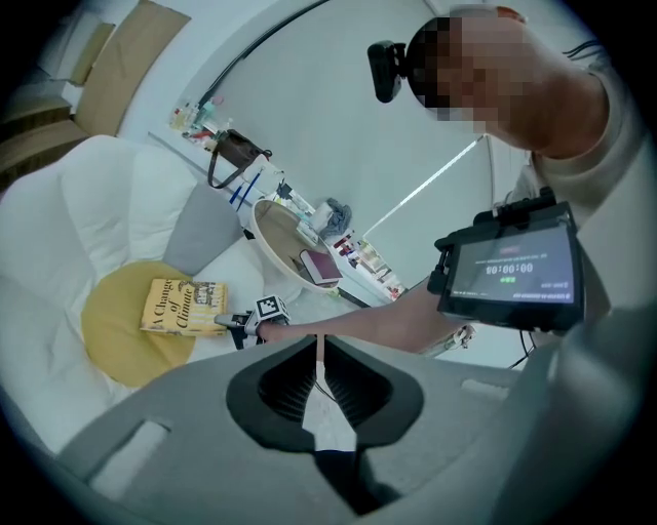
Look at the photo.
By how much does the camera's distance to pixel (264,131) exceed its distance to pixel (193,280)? 381 mm
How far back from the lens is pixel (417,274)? 2144 mm
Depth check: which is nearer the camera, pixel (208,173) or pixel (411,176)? Pixel (208,173)
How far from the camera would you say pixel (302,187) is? 1116 mm
